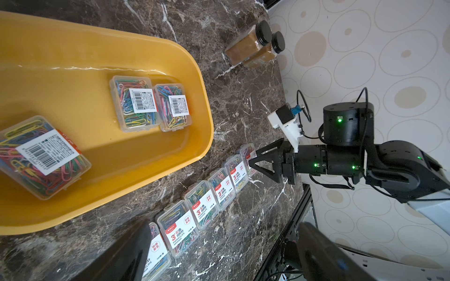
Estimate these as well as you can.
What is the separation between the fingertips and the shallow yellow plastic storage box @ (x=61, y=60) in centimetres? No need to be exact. 24 cm
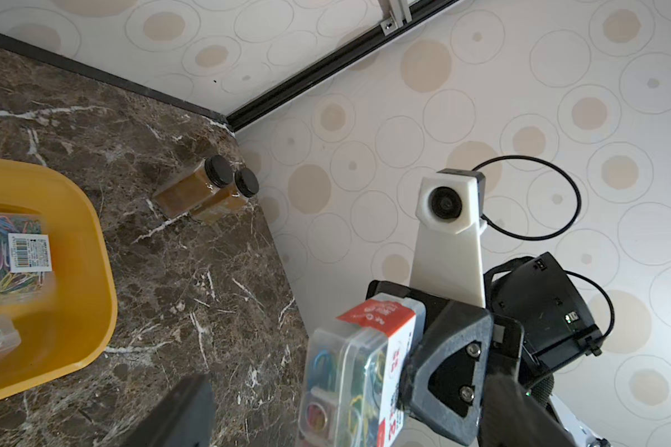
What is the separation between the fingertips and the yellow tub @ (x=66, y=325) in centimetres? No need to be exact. 35 cm
